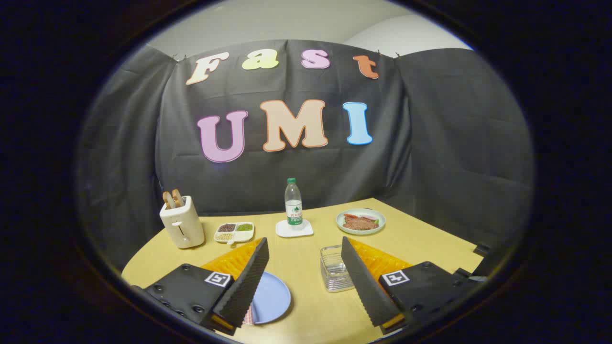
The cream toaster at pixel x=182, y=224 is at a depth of 0.360 m.
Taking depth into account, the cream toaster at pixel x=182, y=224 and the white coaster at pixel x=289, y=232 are 0.392 m apart.
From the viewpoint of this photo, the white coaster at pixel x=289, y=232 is 0.554 m away.
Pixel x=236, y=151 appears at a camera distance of 0.724 m.
